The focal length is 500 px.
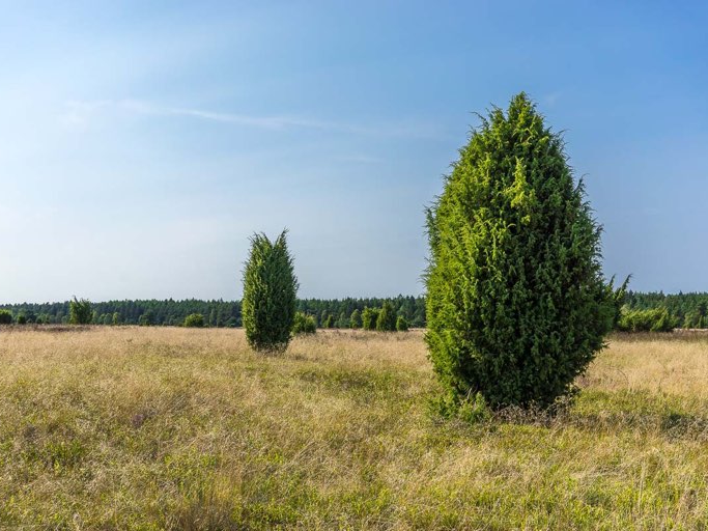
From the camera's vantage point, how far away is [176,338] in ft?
72.2

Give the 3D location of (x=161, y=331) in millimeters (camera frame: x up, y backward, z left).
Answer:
(-3710, -28070, 10846)

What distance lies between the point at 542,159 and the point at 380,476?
5591 mm

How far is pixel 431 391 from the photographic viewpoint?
10.8 m

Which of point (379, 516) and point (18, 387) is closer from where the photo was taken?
point (379, 516)

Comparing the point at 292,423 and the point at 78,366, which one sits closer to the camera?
the point at 292,423

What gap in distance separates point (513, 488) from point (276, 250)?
15.5m

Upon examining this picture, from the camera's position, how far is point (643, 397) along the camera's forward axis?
33.6 ft

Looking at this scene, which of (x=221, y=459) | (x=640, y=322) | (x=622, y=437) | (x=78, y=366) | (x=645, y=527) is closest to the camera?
(x=645, y=527)

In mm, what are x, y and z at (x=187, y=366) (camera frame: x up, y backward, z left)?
(-2420, -11939, 3991)

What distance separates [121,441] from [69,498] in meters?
1.71

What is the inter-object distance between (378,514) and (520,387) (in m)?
4.41

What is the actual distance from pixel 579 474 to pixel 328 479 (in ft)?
8.25

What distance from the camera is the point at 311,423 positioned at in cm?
685

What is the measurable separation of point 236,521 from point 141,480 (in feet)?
4.30

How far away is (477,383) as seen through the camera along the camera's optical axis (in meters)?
8.18

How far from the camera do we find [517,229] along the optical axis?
7.86 metres

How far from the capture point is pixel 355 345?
21.0 meters

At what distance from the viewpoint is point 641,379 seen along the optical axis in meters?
12.5

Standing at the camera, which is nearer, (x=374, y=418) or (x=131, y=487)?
(x=131, y=487)

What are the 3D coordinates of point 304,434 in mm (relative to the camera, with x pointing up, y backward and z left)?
(-2165, -6427, 640)

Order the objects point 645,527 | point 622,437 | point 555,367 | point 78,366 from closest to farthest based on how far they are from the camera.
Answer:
point 645,527 < point 622,437 < point 555,367 < point 78,366

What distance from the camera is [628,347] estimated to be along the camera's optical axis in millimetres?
21250
